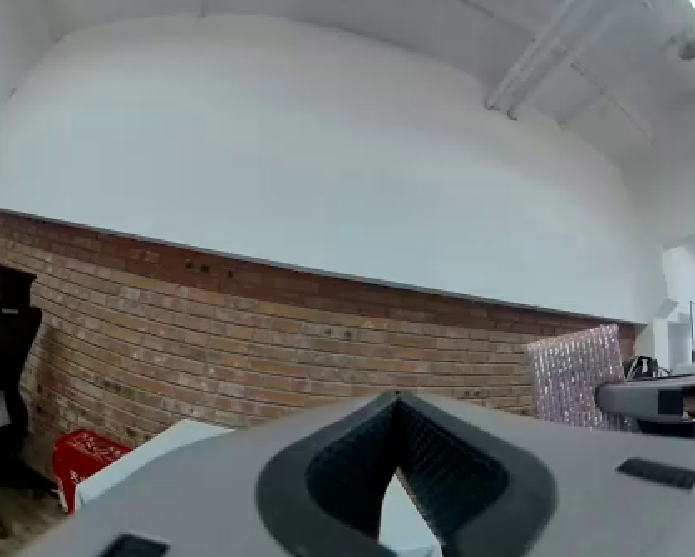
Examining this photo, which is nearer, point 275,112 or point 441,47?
point 275,112

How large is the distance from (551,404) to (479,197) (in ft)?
3.94

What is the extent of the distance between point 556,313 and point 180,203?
204.6cm

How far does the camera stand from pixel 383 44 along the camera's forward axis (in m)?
1.30

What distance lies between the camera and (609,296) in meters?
1.15

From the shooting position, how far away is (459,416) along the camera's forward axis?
7.8 cm

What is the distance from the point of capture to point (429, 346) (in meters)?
1.08

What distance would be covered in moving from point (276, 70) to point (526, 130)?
5.500ft

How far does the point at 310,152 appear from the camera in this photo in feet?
3.43

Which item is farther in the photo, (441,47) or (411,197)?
(441,47)

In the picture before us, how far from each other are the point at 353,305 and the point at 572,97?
7.577 feet

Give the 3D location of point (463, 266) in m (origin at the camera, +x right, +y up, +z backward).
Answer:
(0.509, 0.051, -1.028)

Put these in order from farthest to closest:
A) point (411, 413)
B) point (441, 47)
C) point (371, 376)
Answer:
1. point (441, 47)
2. point (371, 376)
3. point (411, 413)

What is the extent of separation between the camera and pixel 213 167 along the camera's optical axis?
0.97 meters

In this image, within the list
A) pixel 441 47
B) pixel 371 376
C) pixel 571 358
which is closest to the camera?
pixel 571 358

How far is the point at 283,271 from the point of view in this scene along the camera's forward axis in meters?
1.07

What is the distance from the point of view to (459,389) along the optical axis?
1048 mm

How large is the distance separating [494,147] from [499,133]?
0.16m

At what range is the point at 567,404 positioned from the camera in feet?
0.53

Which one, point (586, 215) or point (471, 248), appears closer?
point (471, 248)

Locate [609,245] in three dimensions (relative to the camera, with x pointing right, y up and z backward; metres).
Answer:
(1.935, 0.246, -1.251)

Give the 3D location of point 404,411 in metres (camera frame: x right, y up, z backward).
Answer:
(0.022, -0.056, -0.096)

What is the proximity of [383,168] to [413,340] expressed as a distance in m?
0.79
